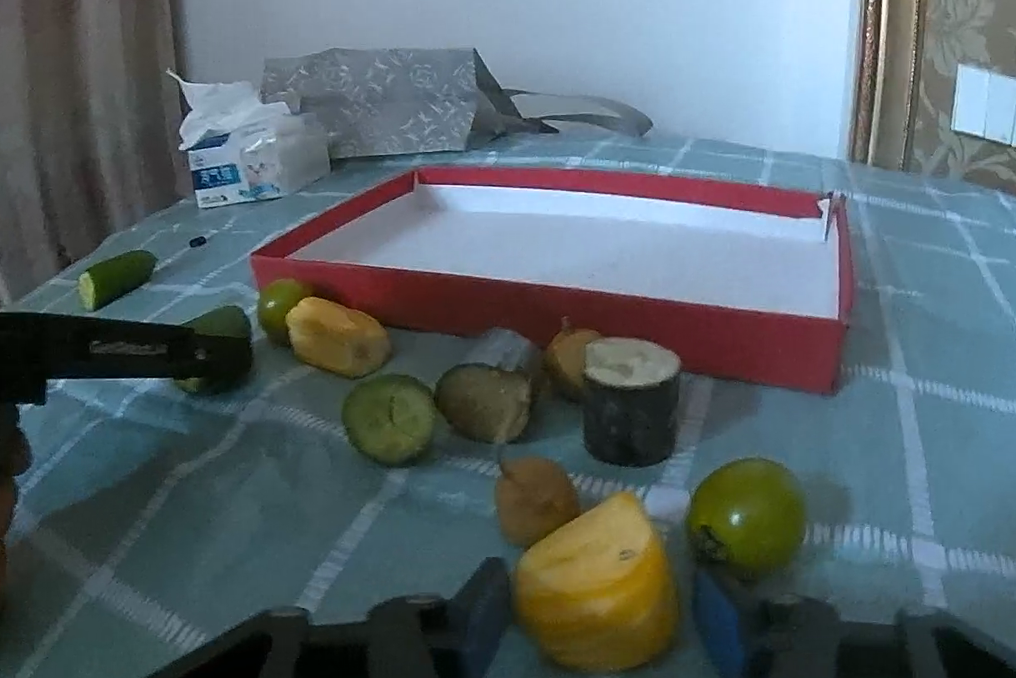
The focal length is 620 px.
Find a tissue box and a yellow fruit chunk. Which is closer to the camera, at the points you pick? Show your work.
Tissue box: pixel (251, 163), depth ≈ 51.6 cm
Yellow fruit chunk: pixel (593, 589), depth ≈ 14.2 cm
Comparison: 14.2 < 51.6
Closer: yellow fruit chunk
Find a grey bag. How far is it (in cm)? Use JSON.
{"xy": [376, 99], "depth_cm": 59.3}
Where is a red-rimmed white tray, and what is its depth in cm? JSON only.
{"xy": [737, 276], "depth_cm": 34.1}
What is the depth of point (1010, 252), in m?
0.420
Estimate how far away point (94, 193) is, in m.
0.838
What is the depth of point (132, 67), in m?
0.801
